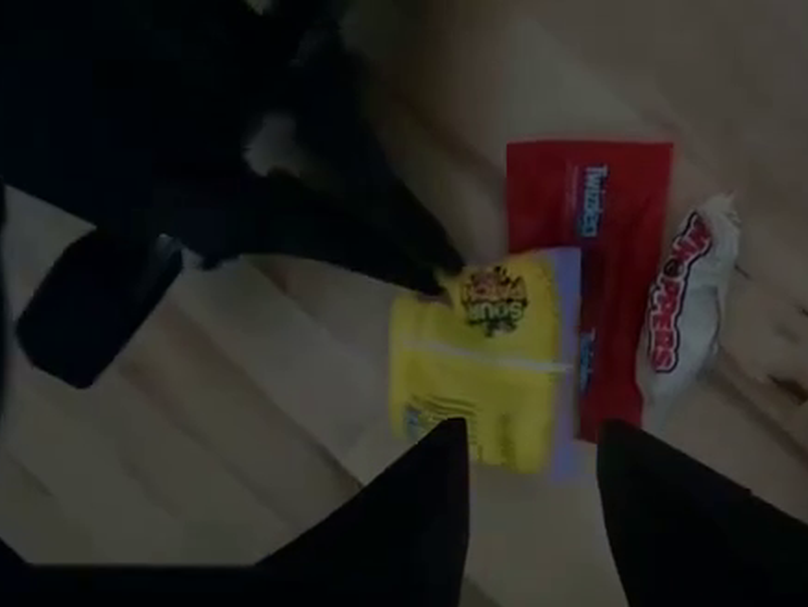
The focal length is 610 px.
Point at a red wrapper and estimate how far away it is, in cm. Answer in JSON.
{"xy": [585, 185], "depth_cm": 20.4}
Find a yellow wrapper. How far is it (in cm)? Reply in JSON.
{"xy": [483, 348], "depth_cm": 22.2}
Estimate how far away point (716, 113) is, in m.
0.19
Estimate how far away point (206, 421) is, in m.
0.28
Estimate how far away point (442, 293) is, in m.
0.22
